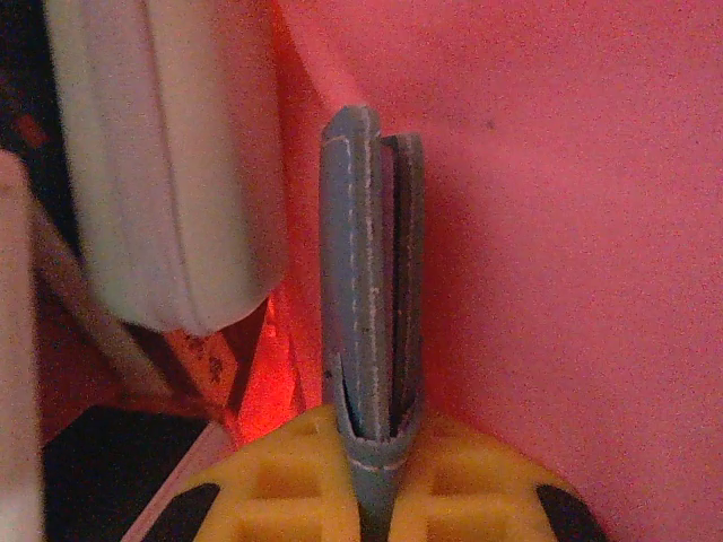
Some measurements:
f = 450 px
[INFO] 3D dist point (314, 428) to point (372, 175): 4.8cm.
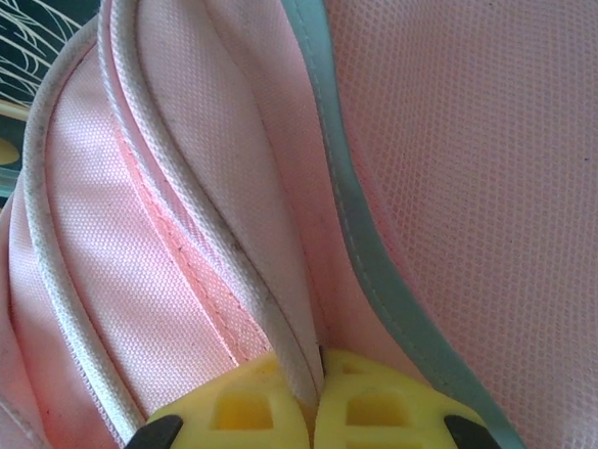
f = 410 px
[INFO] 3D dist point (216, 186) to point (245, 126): 1.5cm.
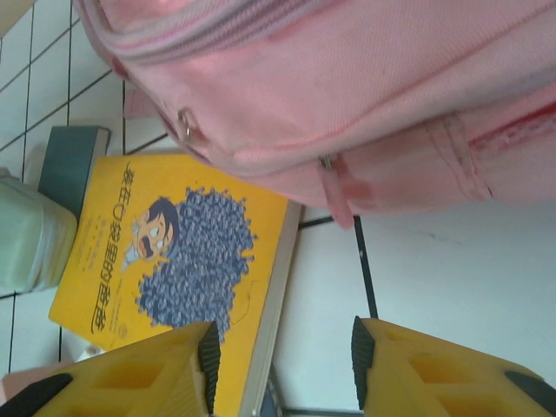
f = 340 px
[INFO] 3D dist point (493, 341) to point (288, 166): 11.7cm.
